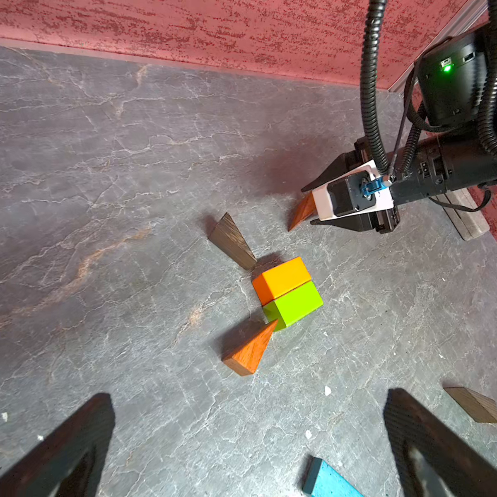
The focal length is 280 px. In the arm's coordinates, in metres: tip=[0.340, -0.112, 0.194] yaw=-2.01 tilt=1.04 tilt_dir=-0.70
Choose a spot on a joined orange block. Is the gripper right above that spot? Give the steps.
Joined orange block: pixel (278, 280)
Spot straight below the gripper: (165, 411)
Gap right in the image ≈ 0.102 m
Gap up in the image ≈ 0.119 m
Image right, in the arm's axes = (cos(yaw), sin(yaw)) = (cos(-2.01), sin(-2.01)) = (-0.425, -0.905)
Image up, in the arm's axes = (-sin(yaw), cos(yaw)) = (0.905, -0.425)
Move = gap right × image right + gap up × image up = 0.102 × (-0.425, -0.905) + 0.119 × (0.905, -0.425) = (0.064, -0.143) m
Target = tip + move = (0.340, -0.112) + (0.064, -0.143) = (0.404, -0.255) m
Distance to move = √(0.064² + (-0.143)²) = 0.157 m
Lined up (within 0.02 m)? 0.157 ≥ 0.02, so no
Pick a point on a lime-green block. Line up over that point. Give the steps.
Lime-green block: pixel (290, 307)
Spot straight below the gripper: (165, 411)
Gap right in the image ≈ 0.115 m
Gap up in the image ≈ 0.091 m
Image right, in the arm's axes = (cos(yaw), sin(yaw)) = (cos(-2.01), sin(-2.01)) = (-0.425, -0.905)
Image up, in the arm's axes = (-sin(yaw), cos(yaw)) = (0.905, -0.425)
Move = gap right × image right + gap up × image up = 0.115 × (-0.425, -0.905) + 0.091 × (0.905, -0.425) = (0.033, -0.143) m
Target = tip + move = (0.340, -0.112) + (0.033, -0.143) = (0.373, -0.255) m
Distance to move = √(0.033² + (-0.143)²) = 0.147 m
Lined up before moving (within 0.02 m)? 0.147 ≥ 0.02, so no
